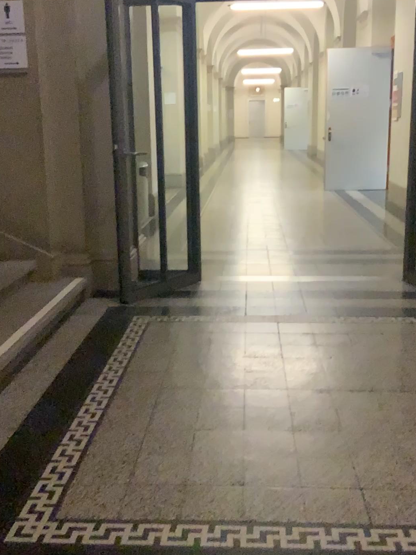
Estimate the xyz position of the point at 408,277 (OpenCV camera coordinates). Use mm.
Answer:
(1504, 3, 4811)

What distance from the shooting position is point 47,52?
13.9 ft

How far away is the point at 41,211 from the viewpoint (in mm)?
4394

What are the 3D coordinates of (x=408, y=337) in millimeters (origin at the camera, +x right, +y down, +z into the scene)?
(1143, 344, 3676)

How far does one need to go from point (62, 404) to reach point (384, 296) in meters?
2.50

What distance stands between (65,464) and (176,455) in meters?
0.41

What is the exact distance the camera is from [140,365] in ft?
11.0

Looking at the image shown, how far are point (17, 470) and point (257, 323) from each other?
1.95 m

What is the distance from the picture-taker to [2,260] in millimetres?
4309

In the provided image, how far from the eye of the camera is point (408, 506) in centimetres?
213

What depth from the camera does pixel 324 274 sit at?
4992 millimetres

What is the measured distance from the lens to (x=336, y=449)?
98.1 inches

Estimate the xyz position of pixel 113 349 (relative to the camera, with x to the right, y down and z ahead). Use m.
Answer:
(-0.52, 0.40, 3.59)

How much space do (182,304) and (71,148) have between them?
137 cm

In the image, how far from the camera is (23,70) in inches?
164

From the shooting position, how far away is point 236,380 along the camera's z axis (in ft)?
10.4

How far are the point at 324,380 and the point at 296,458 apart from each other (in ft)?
2.49
